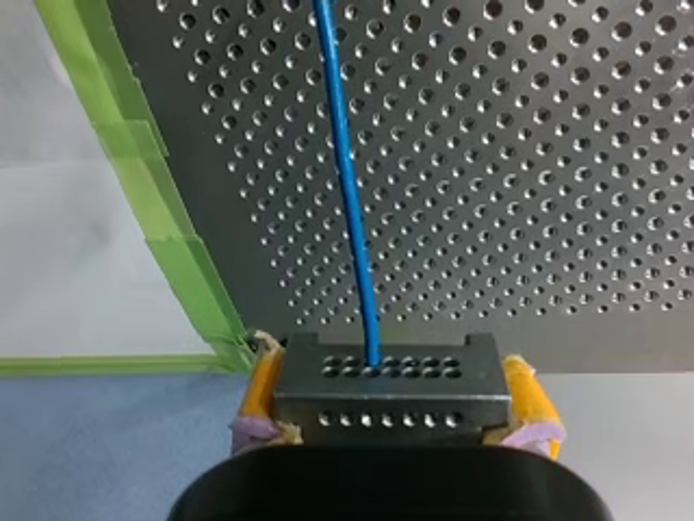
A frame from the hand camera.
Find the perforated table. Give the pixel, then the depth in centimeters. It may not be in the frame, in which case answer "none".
(627, 163), 36.0 cm
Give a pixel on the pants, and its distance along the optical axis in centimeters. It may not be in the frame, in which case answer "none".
none
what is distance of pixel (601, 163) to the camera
Approx. 36.4 cm.
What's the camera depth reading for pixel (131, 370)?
Approx. 60.6 cm.
